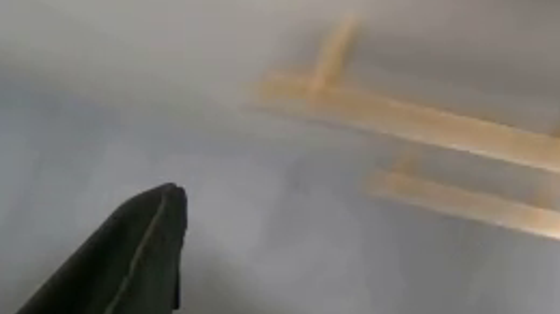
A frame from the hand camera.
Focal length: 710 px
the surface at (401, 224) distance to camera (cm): 68.5
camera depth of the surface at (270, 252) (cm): 72.6
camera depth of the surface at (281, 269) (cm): 72.0
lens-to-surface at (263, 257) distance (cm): 72.8
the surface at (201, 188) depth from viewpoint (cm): 76.2
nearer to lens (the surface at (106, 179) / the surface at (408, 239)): surface at (408, 239)
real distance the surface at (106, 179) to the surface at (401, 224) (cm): 32.2
